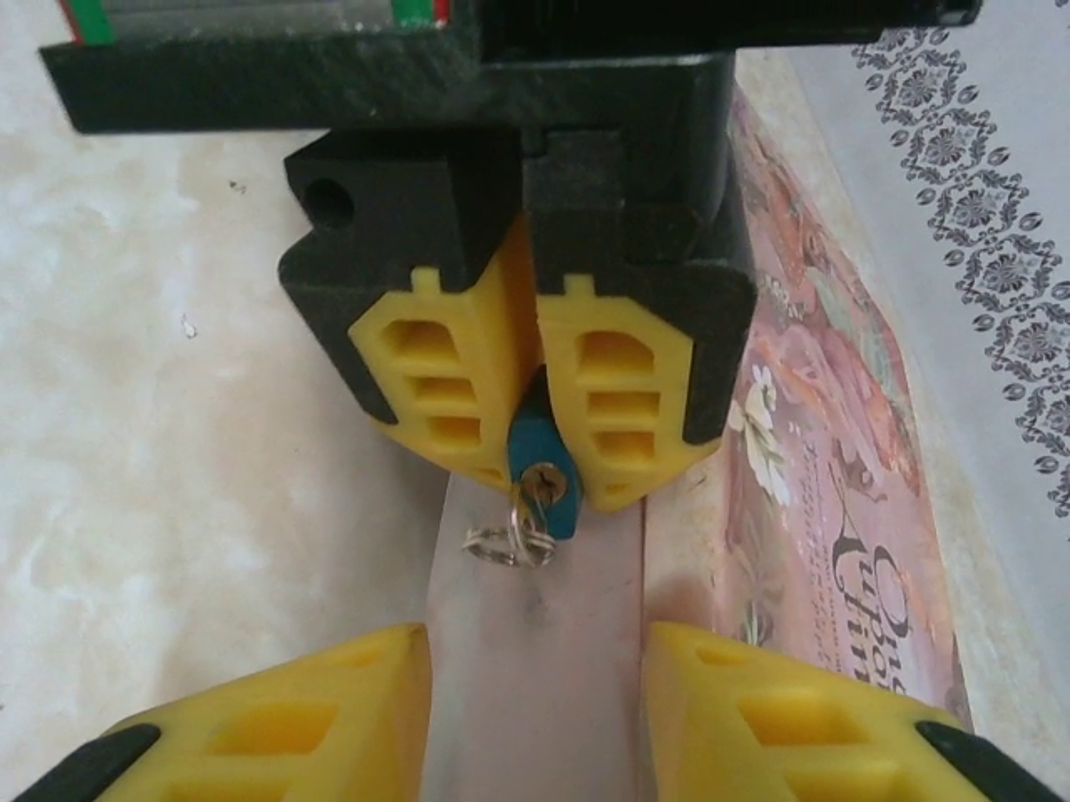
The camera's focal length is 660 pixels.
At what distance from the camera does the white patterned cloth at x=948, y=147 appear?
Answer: 541 mm
